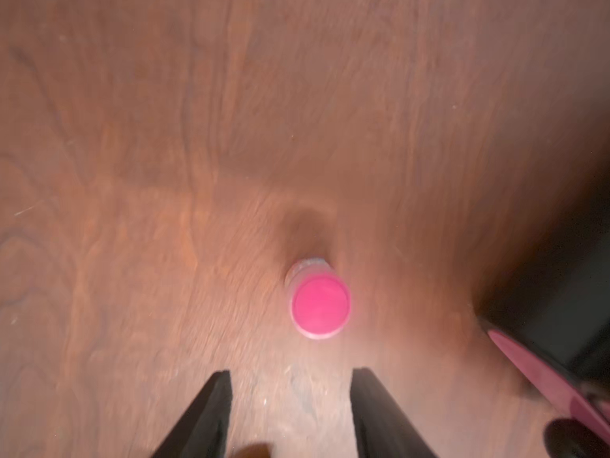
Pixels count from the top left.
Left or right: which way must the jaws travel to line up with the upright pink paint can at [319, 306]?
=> right
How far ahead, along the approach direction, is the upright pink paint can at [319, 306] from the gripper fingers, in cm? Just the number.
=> 4.3
